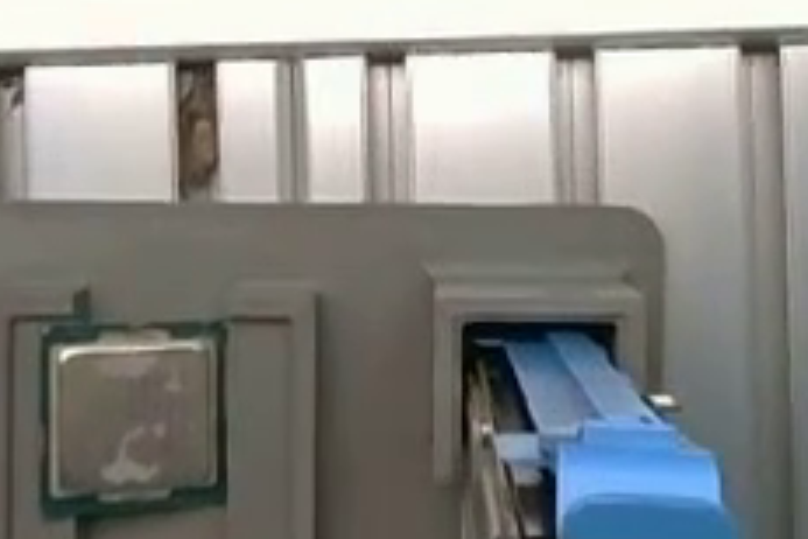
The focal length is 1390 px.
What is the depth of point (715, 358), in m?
0.297
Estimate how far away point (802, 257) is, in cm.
29.8
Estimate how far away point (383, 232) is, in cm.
28.6
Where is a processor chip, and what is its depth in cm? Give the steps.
Position in the image: (127, 386)
Endpoints: (132, 327), (132, 509)
Size in pixels = 509 - 327 = 182 px
Actual size ~ 3.6 cm
Depth = focal length * actual size / size in pixels = 1390 * 3.6 / 182 = 27.5 cm
